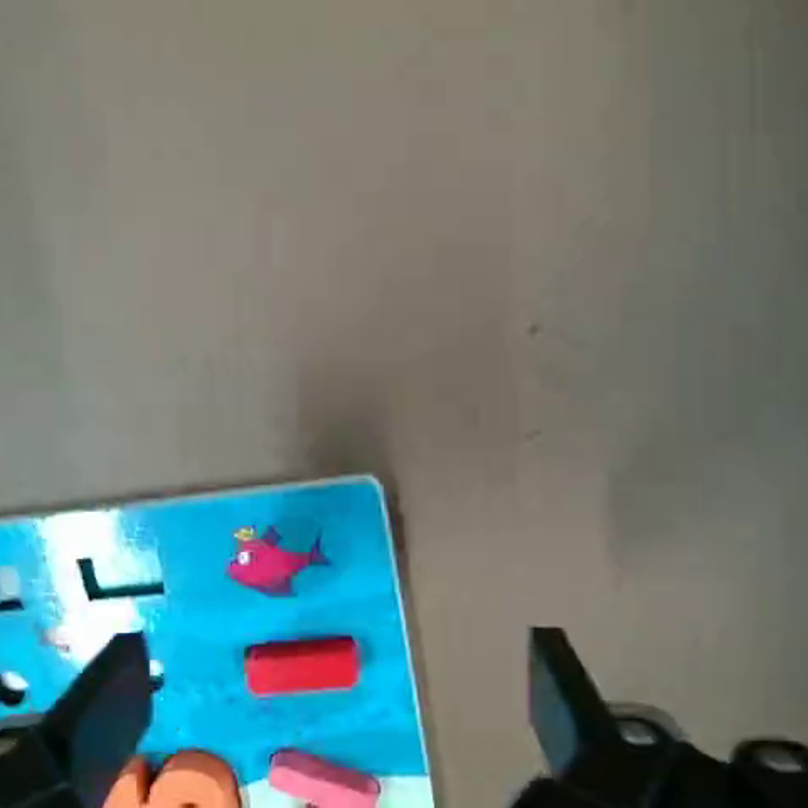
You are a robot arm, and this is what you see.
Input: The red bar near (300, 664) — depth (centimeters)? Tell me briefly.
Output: Seen from the camera, the red bar near (300, 664) lies at a depth of 18 cm.
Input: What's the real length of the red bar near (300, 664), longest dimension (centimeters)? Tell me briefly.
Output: The longest side of the red bar near (300, 664) is approximately 3 cm.
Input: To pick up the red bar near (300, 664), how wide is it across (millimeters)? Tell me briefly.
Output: Side to side, the width of the red bar near (300, 664) is about 15 mm.
